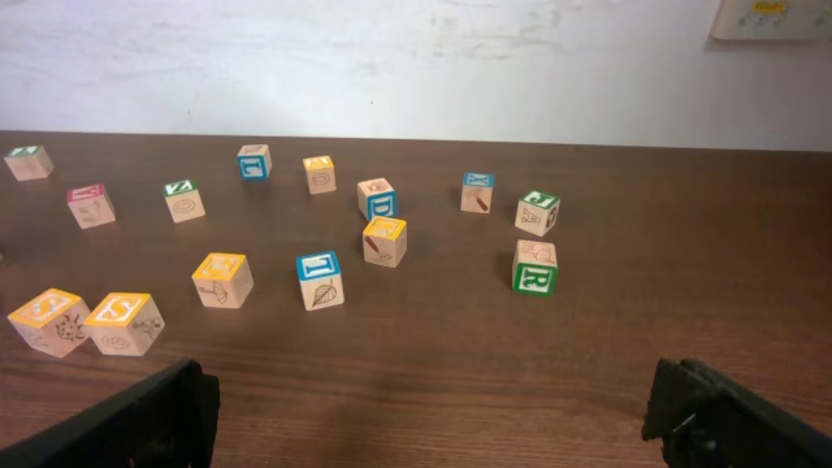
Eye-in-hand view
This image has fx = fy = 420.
<question>In this picture, how far from the camera is the block at (47, 320)? Answer in mm. Tell me briefly.</question>
<answer>Measured from the camera, the block at (47, 320) is 273 mm away.</answer>
<question>How wide is the blue-faced cube at (252, 156) from the gripper's point of view? Answer in mm. Tell me briefly.</question>
<answer>Edge to edge, the blue-faced cube at (252, 156) spans 38 mm.</answer>
